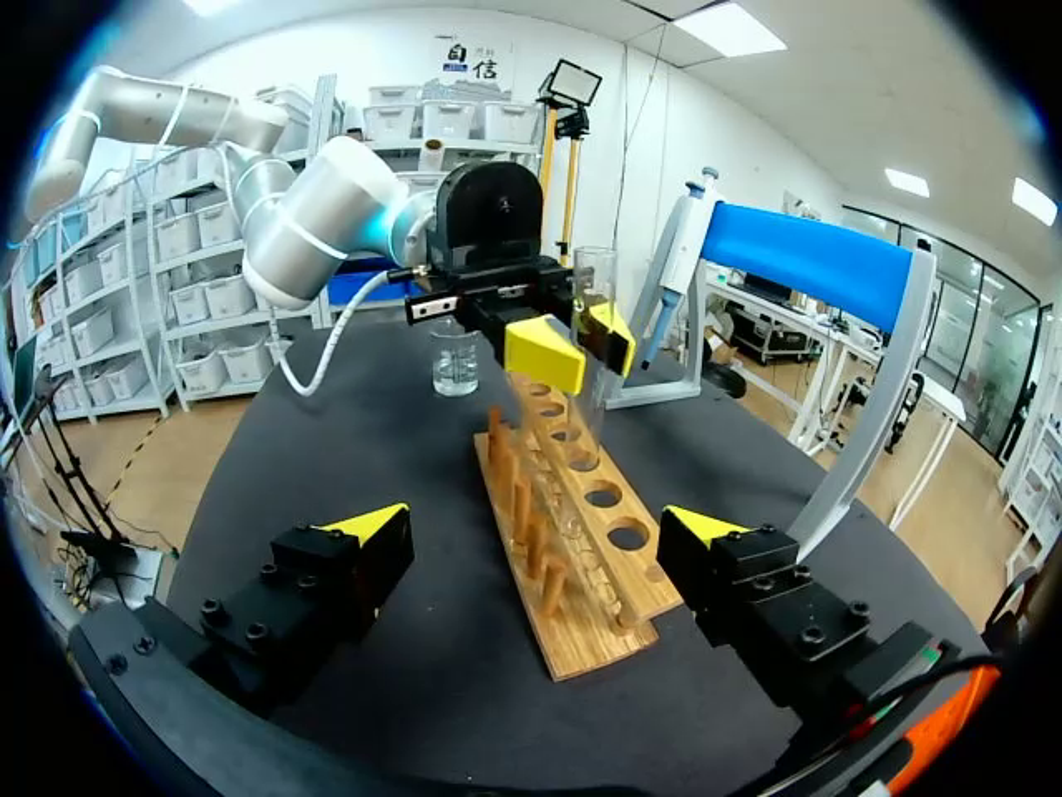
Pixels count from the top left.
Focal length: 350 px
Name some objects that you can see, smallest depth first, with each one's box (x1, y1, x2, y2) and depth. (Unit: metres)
white storage bin: [365, 105, 417, 141]; 1.288 m
white storage bin: [423, 101, 478, 143]; 1.372 m
white storage bin: [397, 171, 448, 194]; 1.382 m
white storage bin: [483, 101, 538, 144]; 1.427 m
white storage bin: [219, 334, 274, 384]; 1.528 m

